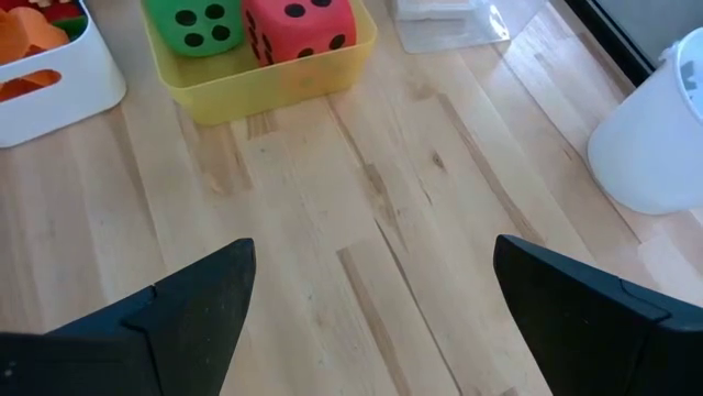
From where the picture was taken, the surface at column 376, row 172 is about 338 millimeters away.
The distance from the camera to the surface at column 53, row 309 is 265 millimeters.
The scene depth at the surface at column 136, row 277 is 279 millimeters.
